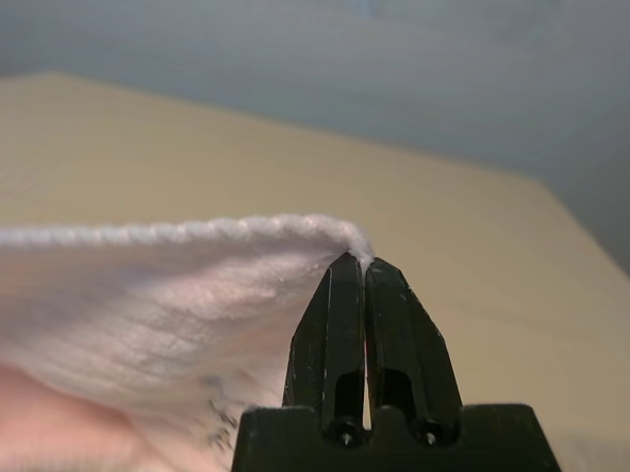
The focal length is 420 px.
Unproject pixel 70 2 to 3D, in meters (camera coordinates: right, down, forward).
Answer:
(-0.697, -0.668, 1.182)

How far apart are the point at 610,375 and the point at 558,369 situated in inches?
2.04

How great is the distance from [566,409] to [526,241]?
33.3 centimetres

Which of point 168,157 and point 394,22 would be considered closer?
point 168,157

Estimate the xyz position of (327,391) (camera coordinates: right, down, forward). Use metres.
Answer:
(0.002, 0.028, 0.074)

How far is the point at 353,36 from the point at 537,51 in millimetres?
459

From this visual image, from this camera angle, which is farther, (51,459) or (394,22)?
(394,22)

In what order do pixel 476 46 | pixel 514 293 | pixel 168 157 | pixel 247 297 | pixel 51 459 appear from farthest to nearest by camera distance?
pixel 476 46, pixel 168 157, pixel 514 293, pixel 51 459, pixel 247 297

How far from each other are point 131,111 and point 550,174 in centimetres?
108.0

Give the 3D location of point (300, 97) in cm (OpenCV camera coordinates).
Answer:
(-4.0, -38.9, 117.4)

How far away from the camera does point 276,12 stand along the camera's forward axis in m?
1.083

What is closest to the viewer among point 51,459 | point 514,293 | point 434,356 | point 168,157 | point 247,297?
point 434,356

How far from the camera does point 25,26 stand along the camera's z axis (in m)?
1.244

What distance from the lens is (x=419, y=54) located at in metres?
1.067

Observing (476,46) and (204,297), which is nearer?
(204,297)

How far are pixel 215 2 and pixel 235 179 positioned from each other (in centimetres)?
73.8

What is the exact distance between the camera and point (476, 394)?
12.79 inches

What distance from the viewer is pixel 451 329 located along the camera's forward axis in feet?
1.296

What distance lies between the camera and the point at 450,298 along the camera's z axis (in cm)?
44.2

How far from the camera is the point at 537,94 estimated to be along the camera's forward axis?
42.08 inches

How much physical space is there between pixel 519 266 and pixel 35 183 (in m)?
0.606

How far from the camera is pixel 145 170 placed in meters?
0.588

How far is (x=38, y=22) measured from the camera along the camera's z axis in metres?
1.230
